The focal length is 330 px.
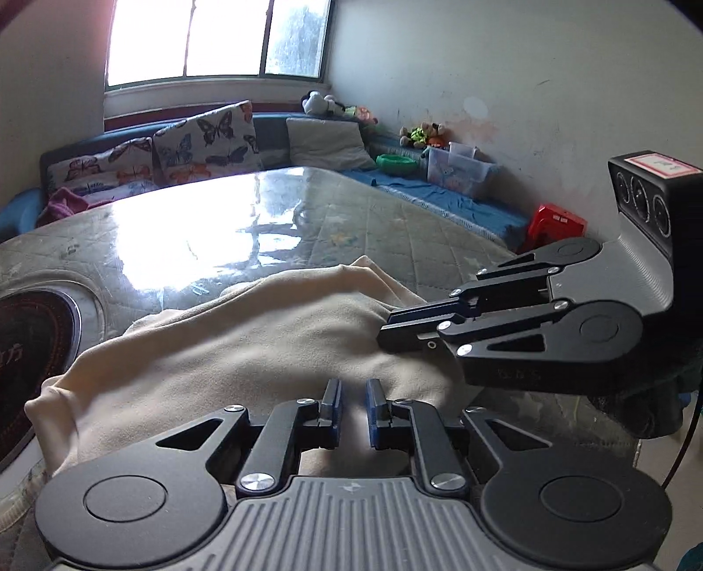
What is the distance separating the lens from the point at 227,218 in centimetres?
39.9

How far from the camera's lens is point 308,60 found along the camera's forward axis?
2387mm

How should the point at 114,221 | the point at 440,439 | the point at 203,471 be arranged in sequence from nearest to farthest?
the point at 203,471
the point at 440,439
the point at 114,221

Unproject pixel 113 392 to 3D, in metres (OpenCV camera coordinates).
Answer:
(-0.130, 0.045, 0.138)

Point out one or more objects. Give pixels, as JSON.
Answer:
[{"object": "glass-topped table", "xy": [184, 219]}]

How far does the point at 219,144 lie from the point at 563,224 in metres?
1.90

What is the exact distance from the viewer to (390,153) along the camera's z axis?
7.298 feet

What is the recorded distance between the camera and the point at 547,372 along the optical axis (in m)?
0.10

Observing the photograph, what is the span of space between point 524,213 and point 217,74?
8.407ft

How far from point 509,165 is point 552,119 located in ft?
1.48

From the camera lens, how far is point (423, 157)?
2.01 metres

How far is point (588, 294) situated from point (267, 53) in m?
3.10

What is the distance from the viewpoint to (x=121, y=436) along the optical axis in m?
0.12

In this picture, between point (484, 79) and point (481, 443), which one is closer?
point (481, 443)

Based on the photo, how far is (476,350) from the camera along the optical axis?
12.5 cm

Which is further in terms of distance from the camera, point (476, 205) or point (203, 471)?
point (476, 205)

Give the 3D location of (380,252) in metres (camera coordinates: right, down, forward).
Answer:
(0.032, -0.065, 0.372)

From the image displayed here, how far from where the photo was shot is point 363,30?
206.7 cm
